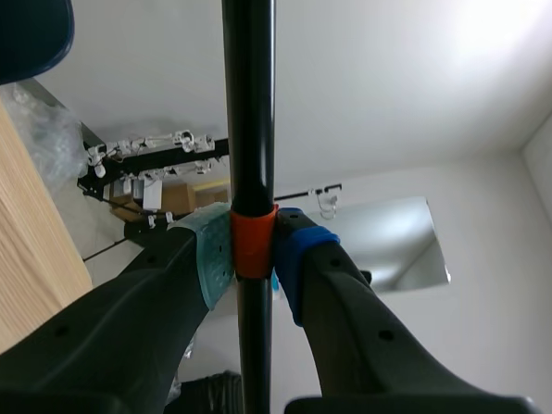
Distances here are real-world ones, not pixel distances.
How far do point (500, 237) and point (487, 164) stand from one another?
49.4 centimetres

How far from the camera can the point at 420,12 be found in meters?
1.31

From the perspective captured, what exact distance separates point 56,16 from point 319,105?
1378 mm

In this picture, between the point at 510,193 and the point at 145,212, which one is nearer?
the point at 145,212

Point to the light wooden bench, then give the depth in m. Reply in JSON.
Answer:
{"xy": [15, 220], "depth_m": 0.438}

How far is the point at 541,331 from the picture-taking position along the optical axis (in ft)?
6.40

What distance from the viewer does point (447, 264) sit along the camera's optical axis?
7.127 feet

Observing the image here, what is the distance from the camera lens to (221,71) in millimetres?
1509

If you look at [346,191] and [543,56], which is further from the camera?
[346,191]

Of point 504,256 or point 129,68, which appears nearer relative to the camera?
point 129,68

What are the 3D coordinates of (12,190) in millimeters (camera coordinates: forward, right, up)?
(442, -317, 20)

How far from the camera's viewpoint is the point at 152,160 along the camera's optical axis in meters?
1.81

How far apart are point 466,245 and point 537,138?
0.76 m

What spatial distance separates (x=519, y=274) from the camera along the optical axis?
2.06 metres

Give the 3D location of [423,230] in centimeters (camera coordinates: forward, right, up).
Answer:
(228.6, 94.7, -14.8)

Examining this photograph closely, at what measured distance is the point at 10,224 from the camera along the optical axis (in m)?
0.43

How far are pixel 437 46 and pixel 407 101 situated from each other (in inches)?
13.22

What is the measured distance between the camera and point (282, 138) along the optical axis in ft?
6.46

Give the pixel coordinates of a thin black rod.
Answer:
(249, 99)
